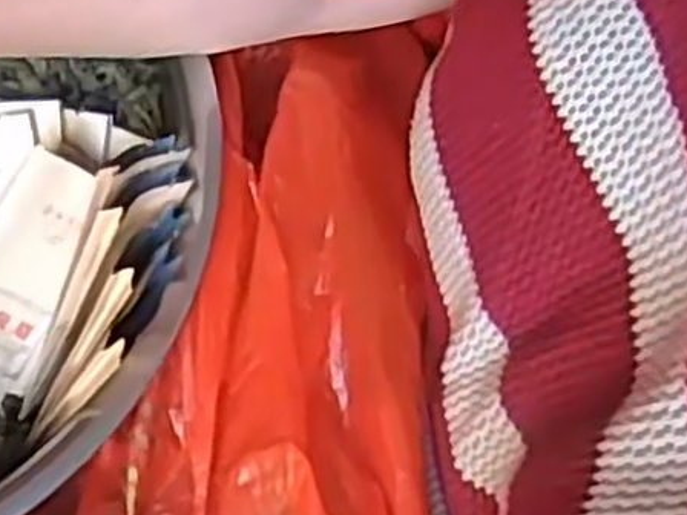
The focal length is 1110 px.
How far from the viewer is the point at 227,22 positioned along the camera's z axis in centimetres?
42.2

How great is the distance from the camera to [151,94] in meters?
0.459

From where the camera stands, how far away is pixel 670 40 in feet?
1.000

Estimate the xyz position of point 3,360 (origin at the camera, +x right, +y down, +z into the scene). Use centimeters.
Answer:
(-13.9, 4.3, 44.3)

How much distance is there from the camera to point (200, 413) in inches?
16.34

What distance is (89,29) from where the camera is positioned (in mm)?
403

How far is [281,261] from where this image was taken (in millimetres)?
396

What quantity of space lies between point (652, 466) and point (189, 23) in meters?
0.230

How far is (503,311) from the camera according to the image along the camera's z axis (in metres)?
0.358

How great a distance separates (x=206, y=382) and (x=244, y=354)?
36 mm

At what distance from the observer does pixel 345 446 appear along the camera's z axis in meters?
0.389

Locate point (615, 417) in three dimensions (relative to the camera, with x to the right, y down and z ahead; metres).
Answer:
(0.070, 0.042, 0.310)

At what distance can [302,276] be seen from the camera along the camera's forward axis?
40.9cm

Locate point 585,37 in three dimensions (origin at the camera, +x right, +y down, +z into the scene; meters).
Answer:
(0.066, -0.062, 0.323)
